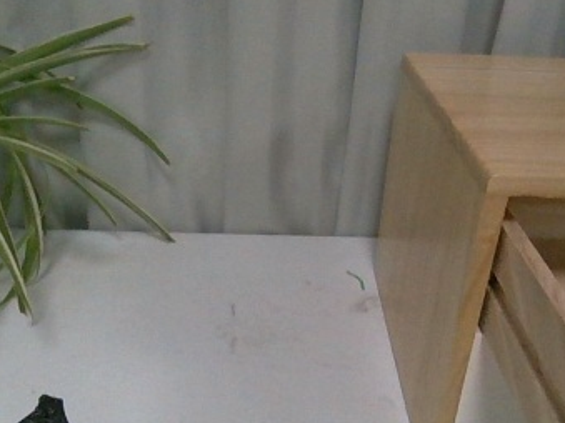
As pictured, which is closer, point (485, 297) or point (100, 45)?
point (485, 297)

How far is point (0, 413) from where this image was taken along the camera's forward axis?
1.493ft

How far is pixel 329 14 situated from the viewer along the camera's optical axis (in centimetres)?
59.6

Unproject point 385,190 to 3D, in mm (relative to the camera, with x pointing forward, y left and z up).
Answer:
(610, -93, 18)

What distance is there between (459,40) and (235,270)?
0.948ft

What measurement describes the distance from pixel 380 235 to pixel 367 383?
0.528ft

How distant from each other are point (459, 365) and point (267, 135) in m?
0.34

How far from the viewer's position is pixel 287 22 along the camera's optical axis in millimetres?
597

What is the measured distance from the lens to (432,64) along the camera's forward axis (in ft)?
1.73

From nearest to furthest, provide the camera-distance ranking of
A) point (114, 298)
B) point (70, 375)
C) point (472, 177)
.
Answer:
point (472, 177) < point (70, 375) < point (114, 298)

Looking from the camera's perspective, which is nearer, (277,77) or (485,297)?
(485,297)

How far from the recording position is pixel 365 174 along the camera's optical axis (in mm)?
663

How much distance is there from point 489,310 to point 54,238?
475 mm

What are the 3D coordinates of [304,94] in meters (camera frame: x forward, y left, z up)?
(0.630, -0.020, 0.108)

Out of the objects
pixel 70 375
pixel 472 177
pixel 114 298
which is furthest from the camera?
pixel 114 298

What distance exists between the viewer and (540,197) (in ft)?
1.08

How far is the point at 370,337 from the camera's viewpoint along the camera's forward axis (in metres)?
0.56

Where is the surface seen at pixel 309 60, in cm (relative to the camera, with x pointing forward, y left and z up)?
(61.5, -2.4, 13.5)

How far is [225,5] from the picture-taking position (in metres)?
0.60

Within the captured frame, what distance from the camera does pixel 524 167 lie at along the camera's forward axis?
0.34m

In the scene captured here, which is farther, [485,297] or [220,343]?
[220,343]

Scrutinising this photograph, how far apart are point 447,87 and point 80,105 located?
1.112ft

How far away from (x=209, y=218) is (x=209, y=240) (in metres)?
0.03
